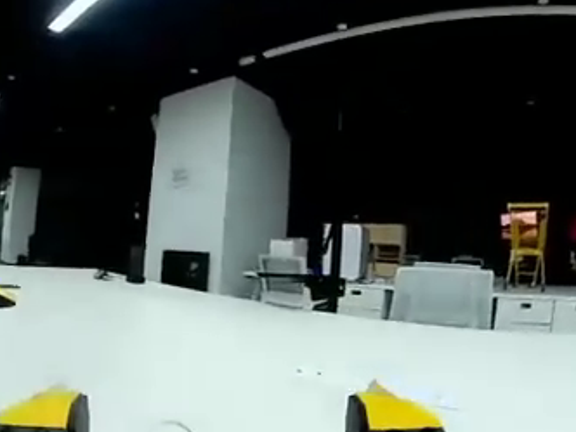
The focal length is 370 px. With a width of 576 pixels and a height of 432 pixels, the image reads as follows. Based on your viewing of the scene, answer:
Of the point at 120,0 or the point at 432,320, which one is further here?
the point at 120,0

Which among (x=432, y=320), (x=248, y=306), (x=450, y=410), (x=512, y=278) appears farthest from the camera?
(x=512, y=278)

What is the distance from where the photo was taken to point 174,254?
3.023 metres

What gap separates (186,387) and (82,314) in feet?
1.549

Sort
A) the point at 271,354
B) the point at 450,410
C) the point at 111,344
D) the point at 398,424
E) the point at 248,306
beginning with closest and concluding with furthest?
the point at 398,424 < the point at 450,410 < the point at 111,344 < the point at 271,354 < the point at 248,306

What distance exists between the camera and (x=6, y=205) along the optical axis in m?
4.136

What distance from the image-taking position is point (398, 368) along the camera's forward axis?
59.5 cm

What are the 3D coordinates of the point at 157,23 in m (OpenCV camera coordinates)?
(-0.984, -1.567, 2.520)

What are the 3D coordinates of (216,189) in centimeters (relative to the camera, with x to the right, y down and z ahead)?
(-62.0, -22.6, 313.4)

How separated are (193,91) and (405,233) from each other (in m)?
2.416

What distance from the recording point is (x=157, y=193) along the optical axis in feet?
11.238

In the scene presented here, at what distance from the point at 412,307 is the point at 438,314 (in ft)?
0.402

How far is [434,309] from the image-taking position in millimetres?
1449

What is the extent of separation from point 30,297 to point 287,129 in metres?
3.391

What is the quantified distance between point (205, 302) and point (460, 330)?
81.4cm

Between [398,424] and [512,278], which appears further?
[512,278]

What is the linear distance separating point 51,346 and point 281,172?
343.6cm

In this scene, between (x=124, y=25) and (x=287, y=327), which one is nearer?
(x=287, y=327)

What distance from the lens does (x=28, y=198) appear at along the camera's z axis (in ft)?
14.135

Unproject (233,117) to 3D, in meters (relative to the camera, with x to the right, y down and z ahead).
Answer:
(-0.468, -0.883, 3.164)

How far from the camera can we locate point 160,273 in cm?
322.3

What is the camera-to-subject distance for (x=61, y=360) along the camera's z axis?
1.453 ft

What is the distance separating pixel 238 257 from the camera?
323.6 cm
